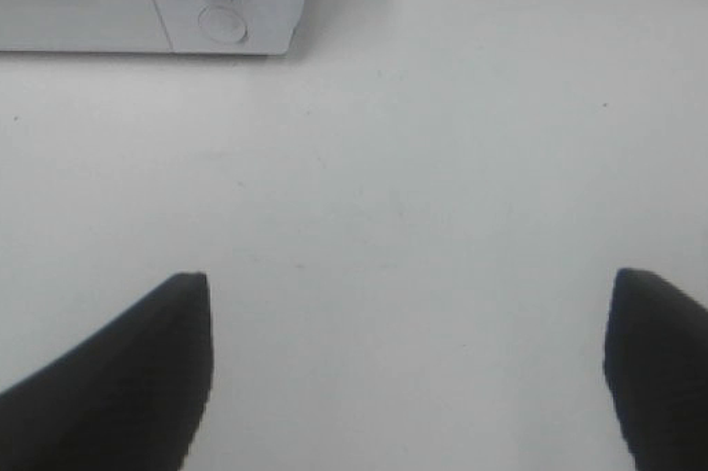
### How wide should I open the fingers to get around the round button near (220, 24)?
3.5 cm

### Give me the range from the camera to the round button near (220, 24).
52.3 cm

